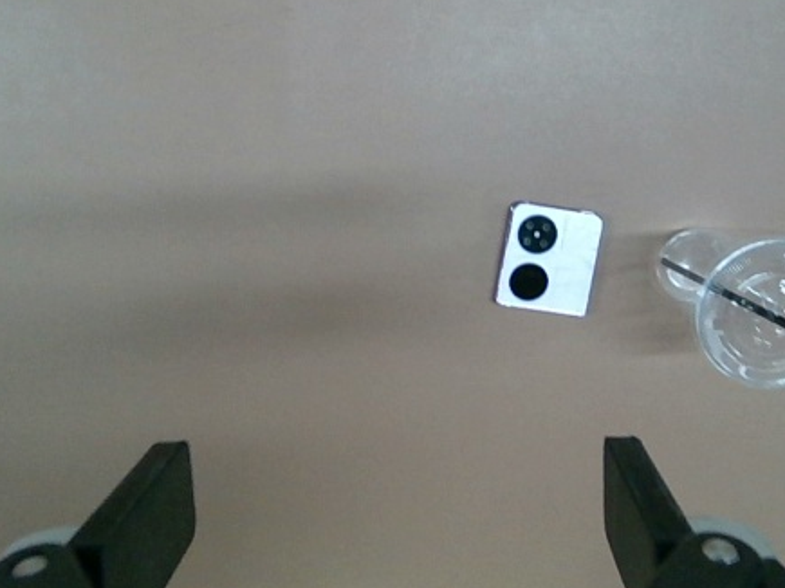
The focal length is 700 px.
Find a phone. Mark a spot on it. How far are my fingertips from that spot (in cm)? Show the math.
Where the fingertips would meet: at (398, 450), depth ≈ 16.4 cm
Phone: at (551, 242), depth ≈ 55.9 cm
Forward = object depth − fingertip depth = 55.9 − 16.4 = 39.5 cm
Right of the fingertips ≈ 9.6 cm
Down from the fingertips ≈ -2.2 cm
Total distance = √(forward² + right² + down²) = √(39.5² + 9.6² + (-2.2)²) = 40.7 cm
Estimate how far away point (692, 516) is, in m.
0.604
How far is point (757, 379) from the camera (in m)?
0.441
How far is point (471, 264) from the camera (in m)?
0.573
